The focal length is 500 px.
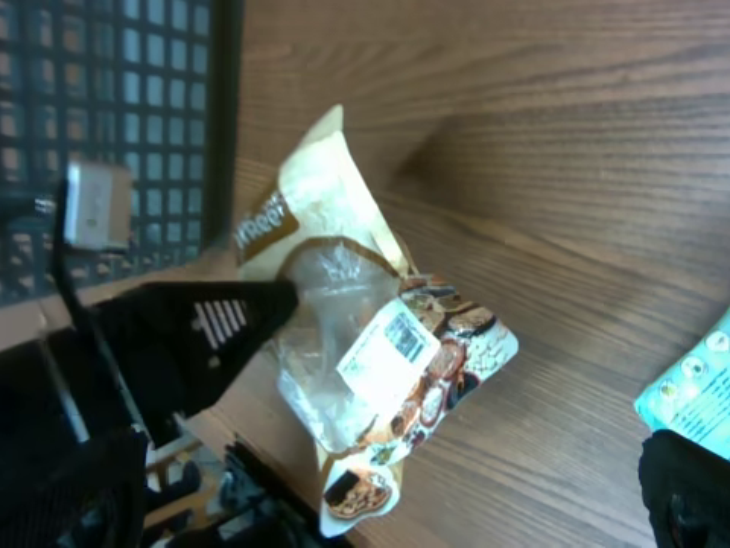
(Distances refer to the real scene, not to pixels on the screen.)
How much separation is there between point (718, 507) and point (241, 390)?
62.5 centimetres

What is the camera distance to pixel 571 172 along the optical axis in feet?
0.993

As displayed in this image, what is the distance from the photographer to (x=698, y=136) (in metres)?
0.249

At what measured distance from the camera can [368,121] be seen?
0.425 meters

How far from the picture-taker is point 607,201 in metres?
0.288

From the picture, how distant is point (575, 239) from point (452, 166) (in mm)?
109

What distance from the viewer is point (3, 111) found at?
408 mm

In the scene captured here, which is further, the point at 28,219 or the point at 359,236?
the point at 28,219

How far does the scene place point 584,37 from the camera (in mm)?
286

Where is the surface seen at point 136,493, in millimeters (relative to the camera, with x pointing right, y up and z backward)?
(-42, -41, -95)

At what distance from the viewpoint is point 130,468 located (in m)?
0.093

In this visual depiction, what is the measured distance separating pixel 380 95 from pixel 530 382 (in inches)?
10.17

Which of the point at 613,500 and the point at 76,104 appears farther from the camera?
the point at 76,104

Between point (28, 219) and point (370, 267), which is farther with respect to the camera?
point (28, 219)

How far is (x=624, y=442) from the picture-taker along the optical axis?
29.9 cm

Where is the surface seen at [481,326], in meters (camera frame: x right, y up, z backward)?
(0.050, -0.023, -0.209)

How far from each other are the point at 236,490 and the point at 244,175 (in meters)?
0.386

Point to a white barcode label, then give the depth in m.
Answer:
(396, 343), 0.232 m
